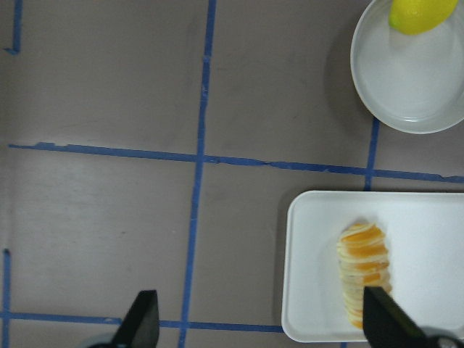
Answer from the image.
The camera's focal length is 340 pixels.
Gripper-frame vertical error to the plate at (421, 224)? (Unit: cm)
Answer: 5.1 centimeters down
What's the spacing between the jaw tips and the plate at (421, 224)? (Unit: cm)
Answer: Around 41.5 centimeters
